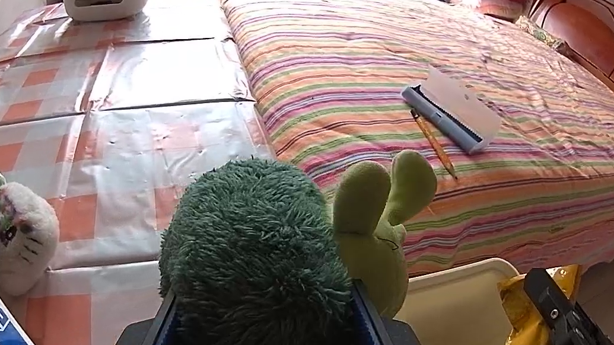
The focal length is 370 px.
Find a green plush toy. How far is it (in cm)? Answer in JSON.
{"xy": [264, 299], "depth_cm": 9.8}
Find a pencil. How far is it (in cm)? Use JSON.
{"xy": [433, 142], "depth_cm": 44.9}
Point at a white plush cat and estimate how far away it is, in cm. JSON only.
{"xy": [21, 234], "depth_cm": 22.7}
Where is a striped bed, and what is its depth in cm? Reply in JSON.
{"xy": [541, 168], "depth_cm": 46.8}
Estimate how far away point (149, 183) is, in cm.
34.8
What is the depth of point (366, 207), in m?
0.121
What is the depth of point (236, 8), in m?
0.873
